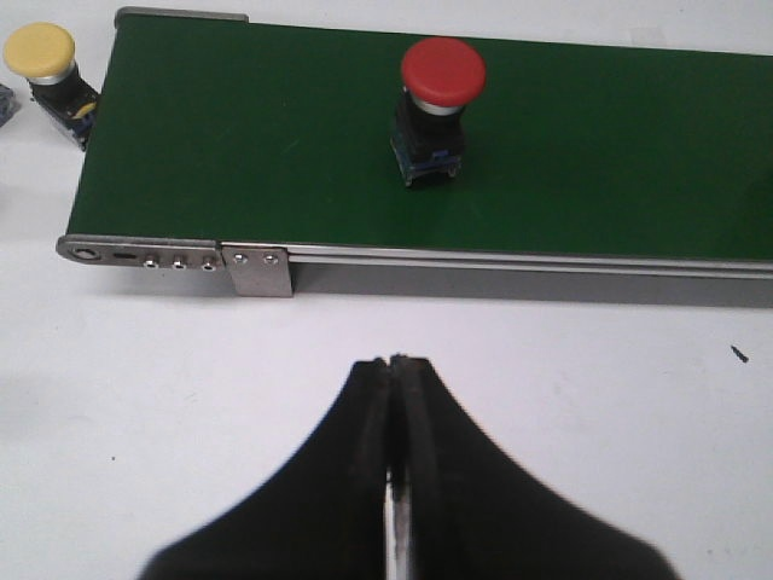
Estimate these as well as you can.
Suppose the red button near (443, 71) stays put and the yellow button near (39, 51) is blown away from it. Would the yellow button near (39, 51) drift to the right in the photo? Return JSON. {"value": "no"}
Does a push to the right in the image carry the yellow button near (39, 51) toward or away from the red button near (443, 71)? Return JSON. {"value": "toward"}
